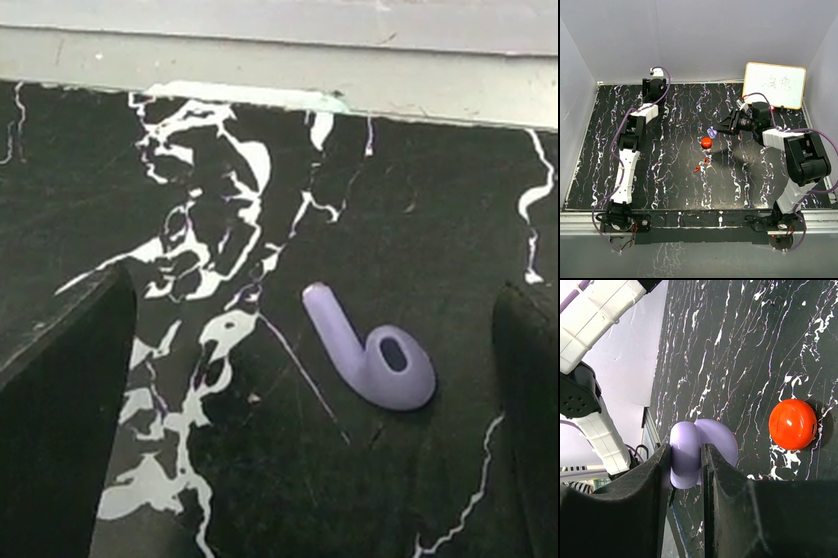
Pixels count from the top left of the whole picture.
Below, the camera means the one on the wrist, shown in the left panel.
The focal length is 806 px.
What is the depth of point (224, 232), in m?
0.175
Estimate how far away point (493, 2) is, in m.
0.180
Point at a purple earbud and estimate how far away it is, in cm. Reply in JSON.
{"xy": [368, 357], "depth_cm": 14.7}
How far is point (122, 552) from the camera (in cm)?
15.2
